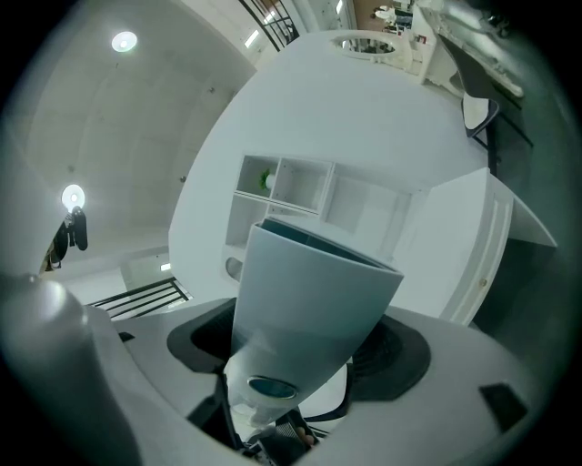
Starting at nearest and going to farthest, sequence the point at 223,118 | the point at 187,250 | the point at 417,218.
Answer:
the point at 417,218, the point at 223,118, the point at 187,250

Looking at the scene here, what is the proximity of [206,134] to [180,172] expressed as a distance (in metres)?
1.246

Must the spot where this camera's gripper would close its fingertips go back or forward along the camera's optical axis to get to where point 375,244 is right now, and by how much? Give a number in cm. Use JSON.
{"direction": "forward", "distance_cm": 68.5}

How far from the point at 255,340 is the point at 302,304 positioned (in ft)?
0.138

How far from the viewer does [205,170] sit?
1.383 meters

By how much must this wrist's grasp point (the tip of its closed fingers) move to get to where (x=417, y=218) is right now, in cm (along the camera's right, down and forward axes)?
(66.2, -12.3, 46.2)

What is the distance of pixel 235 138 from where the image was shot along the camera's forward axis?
1.163m

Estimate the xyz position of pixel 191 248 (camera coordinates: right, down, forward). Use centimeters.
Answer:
(-136.5, 21.2, 161.5)

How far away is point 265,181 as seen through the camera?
2.874ft

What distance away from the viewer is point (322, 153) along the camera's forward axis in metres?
0.842

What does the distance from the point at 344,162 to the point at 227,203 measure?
1.089 meters

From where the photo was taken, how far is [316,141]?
2.784ft

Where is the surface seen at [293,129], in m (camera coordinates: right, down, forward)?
(0.008, -0.786, 0.911)

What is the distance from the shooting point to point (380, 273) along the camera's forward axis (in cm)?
5.6

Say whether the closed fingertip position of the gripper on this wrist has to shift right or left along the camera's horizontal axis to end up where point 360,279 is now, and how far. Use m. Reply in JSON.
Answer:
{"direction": "right", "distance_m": 0.038}

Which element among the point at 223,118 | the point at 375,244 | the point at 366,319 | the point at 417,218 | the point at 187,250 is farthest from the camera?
the point at 187,250

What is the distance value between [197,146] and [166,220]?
2.076 m

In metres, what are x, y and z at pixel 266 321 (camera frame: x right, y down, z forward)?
(-0.014, 0.048, 0.066)

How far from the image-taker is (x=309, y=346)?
6.5 centimetres

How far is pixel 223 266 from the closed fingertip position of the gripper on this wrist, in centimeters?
107.0

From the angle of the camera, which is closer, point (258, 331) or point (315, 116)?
point (258, 331)

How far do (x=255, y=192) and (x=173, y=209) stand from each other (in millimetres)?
3334

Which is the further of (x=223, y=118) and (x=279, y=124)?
(x=223, y=118)

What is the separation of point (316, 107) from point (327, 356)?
1.263 metres

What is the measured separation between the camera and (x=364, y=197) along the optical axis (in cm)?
80.9

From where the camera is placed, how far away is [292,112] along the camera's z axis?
89.6 cm

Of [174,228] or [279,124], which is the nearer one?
[279,124]
